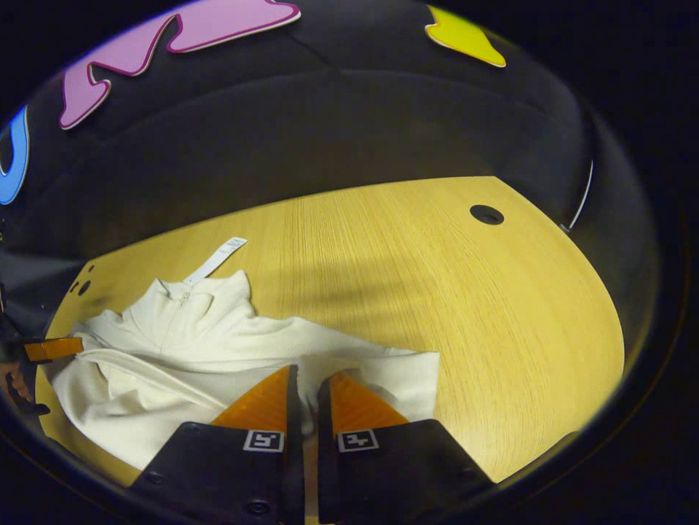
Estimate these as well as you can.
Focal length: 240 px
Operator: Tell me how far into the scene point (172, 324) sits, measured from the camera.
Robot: 21.0 cm.
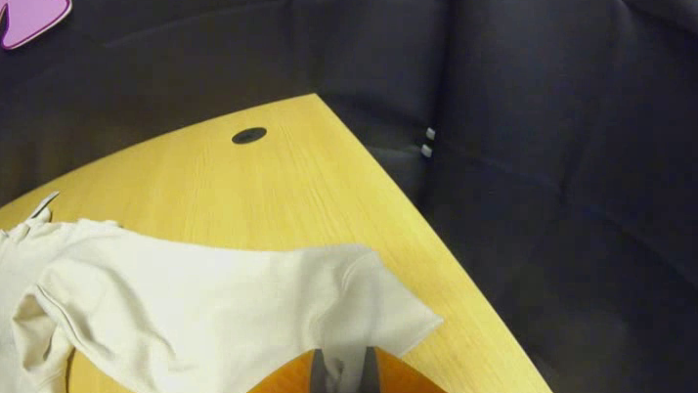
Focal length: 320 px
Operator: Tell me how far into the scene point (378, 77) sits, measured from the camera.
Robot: 58.0 cm.
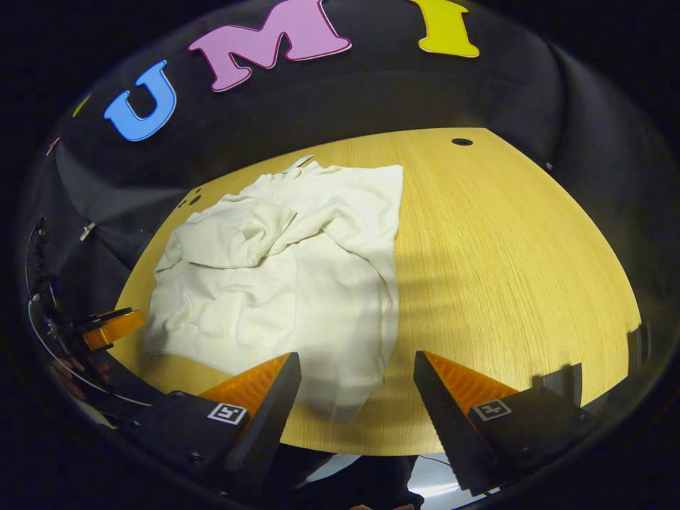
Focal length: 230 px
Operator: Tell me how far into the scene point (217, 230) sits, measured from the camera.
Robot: 37.7 cm.
